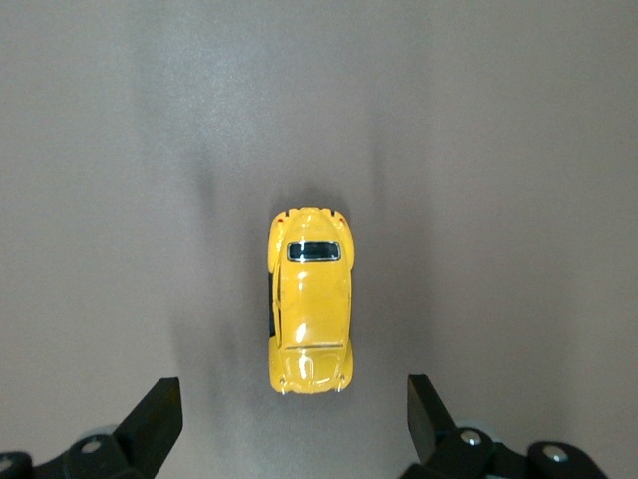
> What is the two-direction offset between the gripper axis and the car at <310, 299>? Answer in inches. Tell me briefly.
Move the gripper 0.2 inches right and 1.0 inches up.
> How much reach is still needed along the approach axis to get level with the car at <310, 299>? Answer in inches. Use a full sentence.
The axial distance from the jaws to the car at <310, 299> is 1.5 inches.
